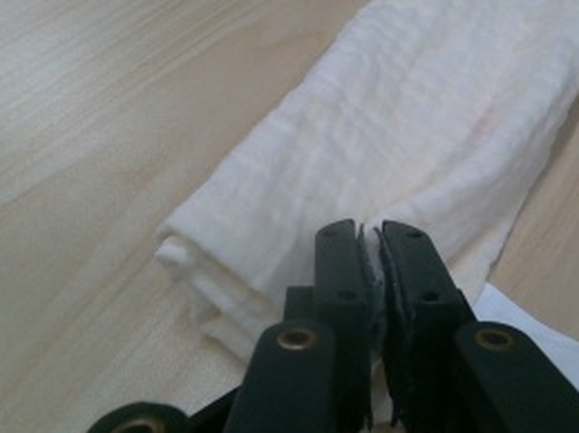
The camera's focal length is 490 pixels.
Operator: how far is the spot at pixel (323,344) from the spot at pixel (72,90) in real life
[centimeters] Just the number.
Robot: 13.3
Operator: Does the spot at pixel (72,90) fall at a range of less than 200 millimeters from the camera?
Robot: Yes.
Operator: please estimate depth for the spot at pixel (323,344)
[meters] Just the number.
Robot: 0.070
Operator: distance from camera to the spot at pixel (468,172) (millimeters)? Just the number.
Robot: 117
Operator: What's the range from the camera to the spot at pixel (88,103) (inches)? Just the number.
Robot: 6.2
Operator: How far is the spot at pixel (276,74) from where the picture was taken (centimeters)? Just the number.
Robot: 16.4
